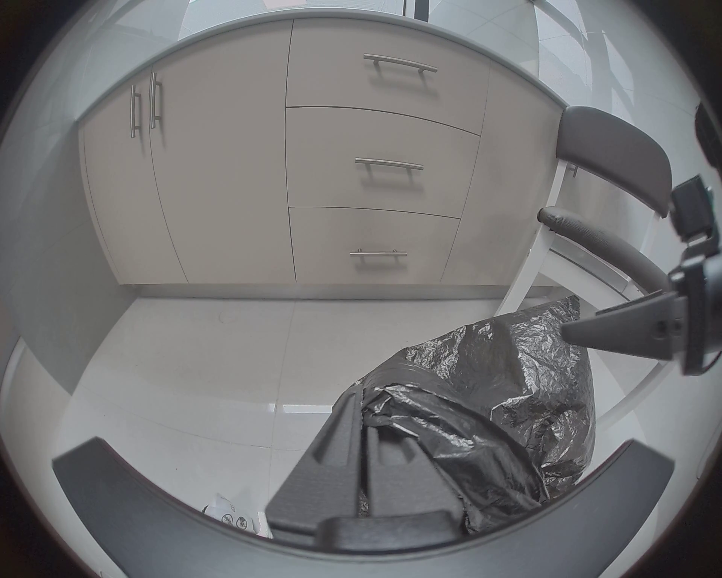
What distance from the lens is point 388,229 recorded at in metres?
0.489

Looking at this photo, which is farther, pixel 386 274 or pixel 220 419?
pixel 386 274

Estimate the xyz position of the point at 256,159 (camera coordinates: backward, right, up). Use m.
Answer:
(-0.347, -0.229, 0.285)

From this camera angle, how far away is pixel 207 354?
442 mm

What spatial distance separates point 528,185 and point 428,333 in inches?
22.09

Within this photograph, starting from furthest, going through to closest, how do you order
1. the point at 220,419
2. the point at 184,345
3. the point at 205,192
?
1. the point at 184,345
2. the point at 205,192
3. the point at 220,419

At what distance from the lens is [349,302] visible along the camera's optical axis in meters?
0.681

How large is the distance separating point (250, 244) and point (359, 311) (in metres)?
0.393

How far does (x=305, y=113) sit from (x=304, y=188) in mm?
165

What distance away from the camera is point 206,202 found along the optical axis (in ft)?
1.244

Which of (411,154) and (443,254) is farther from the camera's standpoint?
(443,254)

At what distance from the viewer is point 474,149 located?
1.217 feet

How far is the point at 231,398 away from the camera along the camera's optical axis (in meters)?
0.365

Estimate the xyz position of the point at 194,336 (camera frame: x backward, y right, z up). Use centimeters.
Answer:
(-48.2, -51.6, -14.5)

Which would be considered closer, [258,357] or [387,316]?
[258,357]

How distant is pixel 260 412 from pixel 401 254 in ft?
1.689

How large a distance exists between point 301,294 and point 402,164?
0.498 meters

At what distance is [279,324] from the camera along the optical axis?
1.874ft

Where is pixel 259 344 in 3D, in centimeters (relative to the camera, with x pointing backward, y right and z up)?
(-50.1, -28.7, -15.5)

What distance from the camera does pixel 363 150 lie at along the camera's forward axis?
0.366 meters

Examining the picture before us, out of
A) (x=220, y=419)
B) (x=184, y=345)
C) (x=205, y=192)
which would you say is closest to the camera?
(x=220, y=419)

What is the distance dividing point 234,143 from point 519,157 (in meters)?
0.716

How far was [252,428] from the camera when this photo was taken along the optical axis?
0.323 m
